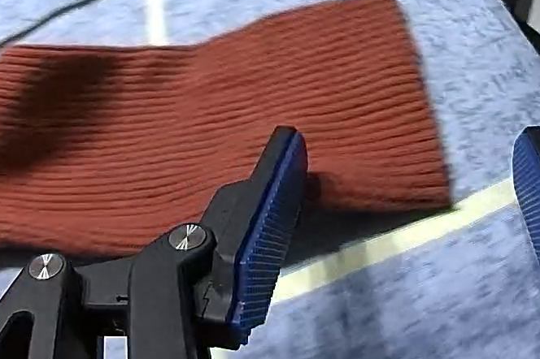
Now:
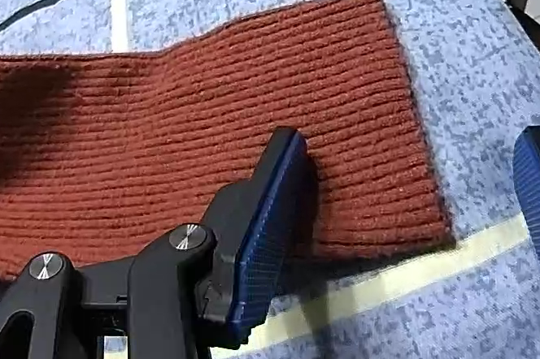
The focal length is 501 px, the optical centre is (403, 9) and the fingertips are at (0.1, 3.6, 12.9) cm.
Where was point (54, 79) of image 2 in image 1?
[96, 68]
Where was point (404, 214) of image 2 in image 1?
[411, 177]
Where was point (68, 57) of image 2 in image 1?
[109, 48]
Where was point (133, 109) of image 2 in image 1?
[172, 94]
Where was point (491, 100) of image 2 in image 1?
[490, 79]
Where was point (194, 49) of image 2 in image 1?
[228, 42]
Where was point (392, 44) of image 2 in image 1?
[404, 36]
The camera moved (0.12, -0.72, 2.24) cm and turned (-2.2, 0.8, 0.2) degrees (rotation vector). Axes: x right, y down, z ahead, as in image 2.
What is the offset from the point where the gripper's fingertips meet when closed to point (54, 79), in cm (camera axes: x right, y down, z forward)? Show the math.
Same point in image 1: (96, 68)
Lens distortion: too large to triangulate
Estimated depth ≈ 13.5 cm
Right of the camera ≈ -11.6 cm
Down from the camera ≈ 2.3 cm
Offset = (right, down, depth) − fingertips = (-11.6, 2.3, 13.5) − (0.1, 3.6, 12.9) = (-11.7, -1.3, 0.6) cm
If I closed now, would that point be between the fingertips? no
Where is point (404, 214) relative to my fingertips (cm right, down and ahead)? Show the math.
Same point in image 1: (411, 177)
Lens distortion: significant, but it mostly cancels in the depth
Without the rotation = (411, 177) rotated by (2.2, -0.8, -0.2) degrees = (404, 156)
Disparity in y = 156 − 214 = -58 px
Pixels from centre = 156 − 9 = 147 px
Depth = (focal length × move down − pixels from centre × move ahead) ÷ disparity = (501 × (-0.72) − 147 × 2.24) ÷ (-58) = (-360.72 − 329.28) ÷ (-58) = -690 ÷ (-58) = 11.9 cm
Right of the camera ≈ 0.0 cm
Down from the camera ≈ 5.2 cm
Offset = (right, down, depth) − fingertips = (0.0, 5.2, 11.9) − (0.1, 3.6, 12.9) = (-0.1, 1.6, -1.0) cm
If I closed now, would that point be between the fingertips? maybe
